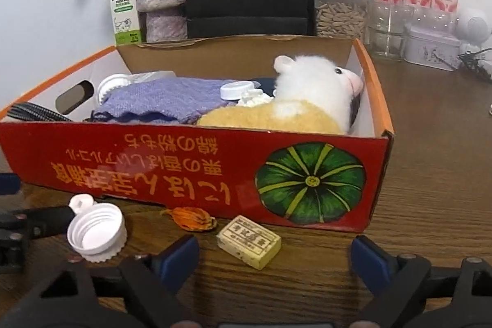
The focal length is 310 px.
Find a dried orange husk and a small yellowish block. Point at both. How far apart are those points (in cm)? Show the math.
Dried orange husk: at (194, 218), depth ≈ 18.2 cm
Small yellowish block: at (249, 240), depth ≈ 16.6 cm
Offset across the image ≈ 3.7 cm
Depth offset = 18.2 - 16.6 = 1.6 cm
Straight-line distance = √(offset across the image² + depth offset²) = √(3.7² + 1.6²) = 4.0 cm
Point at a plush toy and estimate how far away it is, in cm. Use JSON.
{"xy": [309, 93], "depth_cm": 19.2}
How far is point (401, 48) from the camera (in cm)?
49.7
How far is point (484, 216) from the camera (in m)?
0.190
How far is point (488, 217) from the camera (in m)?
0.189
